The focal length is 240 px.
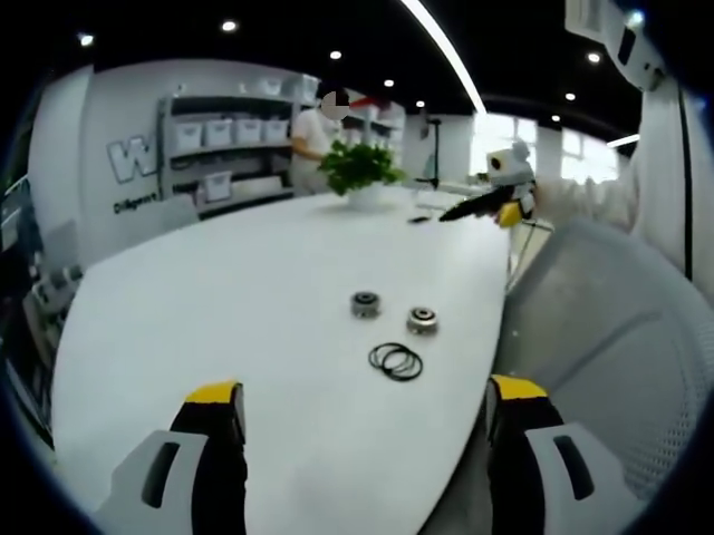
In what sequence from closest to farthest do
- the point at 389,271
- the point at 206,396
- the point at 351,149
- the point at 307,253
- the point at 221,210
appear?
the point at 206,396 < the point at 389,271 < the point at 307,253 < the point at 351,149 < the point at 221,210

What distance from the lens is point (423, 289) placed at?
385mm

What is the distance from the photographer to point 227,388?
0.088 metres

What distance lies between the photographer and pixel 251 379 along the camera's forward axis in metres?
0.208

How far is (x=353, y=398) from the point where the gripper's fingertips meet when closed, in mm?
103

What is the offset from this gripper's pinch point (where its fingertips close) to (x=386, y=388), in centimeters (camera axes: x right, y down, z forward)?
(2.0, 5.3, 9.4)

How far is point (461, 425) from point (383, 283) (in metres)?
0.269

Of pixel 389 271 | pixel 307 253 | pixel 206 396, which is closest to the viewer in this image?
pixel 206 396

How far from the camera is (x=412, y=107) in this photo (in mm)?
4502

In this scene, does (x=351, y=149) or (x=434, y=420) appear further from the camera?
(x=351, y=149)

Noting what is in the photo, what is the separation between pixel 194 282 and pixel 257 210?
30.18 inches

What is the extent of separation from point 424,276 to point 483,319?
149mm

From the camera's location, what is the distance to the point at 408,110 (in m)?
4.550

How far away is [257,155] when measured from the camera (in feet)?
8.237

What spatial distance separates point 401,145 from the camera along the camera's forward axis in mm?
4373

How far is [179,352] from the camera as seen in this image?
0.729 feet

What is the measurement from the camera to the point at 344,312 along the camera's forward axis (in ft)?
1.067

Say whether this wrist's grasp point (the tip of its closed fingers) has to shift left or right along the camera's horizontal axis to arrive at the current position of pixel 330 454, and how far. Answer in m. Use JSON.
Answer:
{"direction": "left", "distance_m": 0.028}

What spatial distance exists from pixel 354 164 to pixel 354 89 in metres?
3.755

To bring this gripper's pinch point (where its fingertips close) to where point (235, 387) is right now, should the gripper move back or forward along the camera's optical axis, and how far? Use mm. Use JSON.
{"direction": "back", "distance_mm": 26}

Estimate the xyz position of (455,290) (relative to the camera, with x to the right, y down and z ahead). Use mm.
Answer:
(159, 29, 381)

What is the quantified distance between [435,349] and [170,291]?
0.475 meters

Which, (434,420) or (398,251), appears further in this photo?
(398,251)

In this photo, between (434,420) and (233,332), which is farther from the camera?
(233,332)

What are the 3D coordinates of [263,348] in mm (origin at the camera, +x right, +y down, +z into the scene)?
(-116, 89, 253)

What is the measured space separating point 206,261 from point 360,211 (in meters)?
0.647

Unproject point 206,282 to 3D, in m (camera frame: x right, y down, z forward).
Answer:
(-0.302, 0.018, 0.390)
